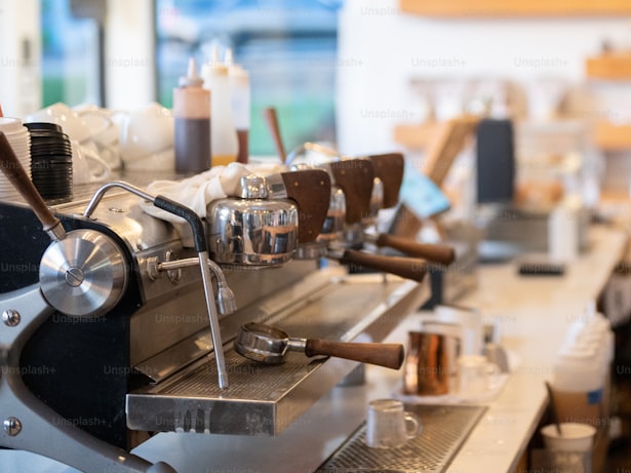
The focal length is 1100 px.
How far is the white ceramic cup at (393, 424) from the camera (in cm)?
184.4
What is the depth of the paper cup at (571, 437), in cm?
206.6
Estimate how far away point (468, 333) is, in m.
2.32
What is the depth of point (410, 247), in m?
2.02
